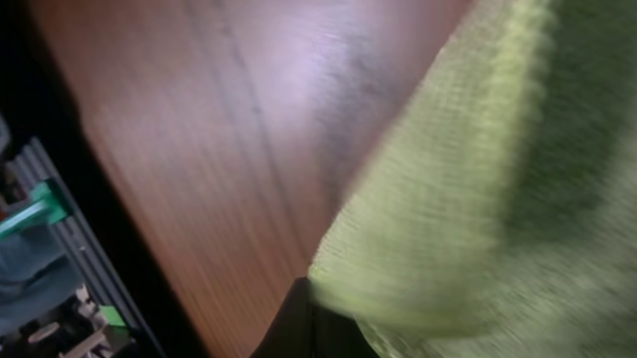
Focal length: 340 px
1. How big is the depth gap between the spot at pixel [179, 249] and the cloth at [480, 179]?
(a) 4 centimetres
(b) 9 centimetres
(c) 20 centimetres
(b) 9 centimetres
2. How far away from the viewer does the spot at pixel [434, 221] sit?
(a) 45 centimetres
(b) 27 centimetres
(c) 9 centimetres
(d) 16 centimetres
(c) 9 centimetres
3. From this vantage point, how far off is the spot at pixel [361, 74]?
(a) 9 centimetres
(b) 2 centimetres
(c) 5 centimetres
(a) 9 centimetres
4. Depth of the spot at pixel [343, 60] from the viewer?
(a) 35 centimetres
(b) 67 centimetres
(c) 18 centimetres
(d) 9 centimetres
(d) 9 centimetres
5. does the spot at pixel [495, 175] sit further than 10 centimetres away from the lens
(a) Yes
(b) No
(b) No
